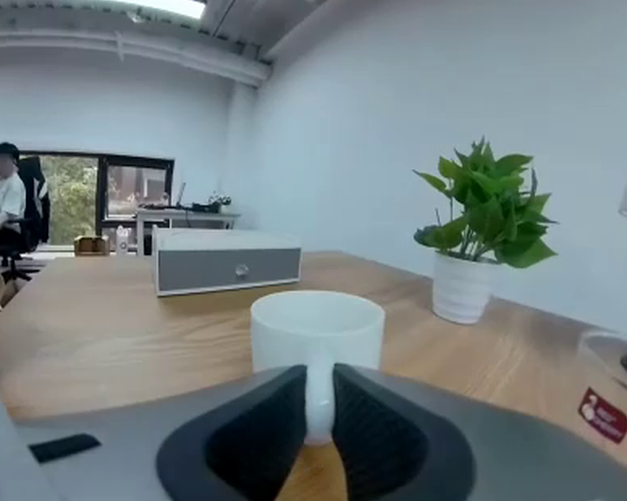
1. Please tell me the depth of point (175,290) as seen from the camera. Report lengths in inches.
Depth: 12.6 inches.
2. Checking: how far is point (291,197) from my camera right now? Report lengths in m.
About 2.089 meters from the camera.
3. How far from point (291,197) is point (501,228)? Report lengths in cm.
roughly 190.8 centimeters
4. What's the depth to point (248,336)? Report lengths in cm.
I'd say 25.0 centimeters.
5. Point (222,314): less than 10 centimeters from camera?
No.
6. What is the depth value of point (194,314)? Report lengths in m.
About 0.280 meters from the camera.
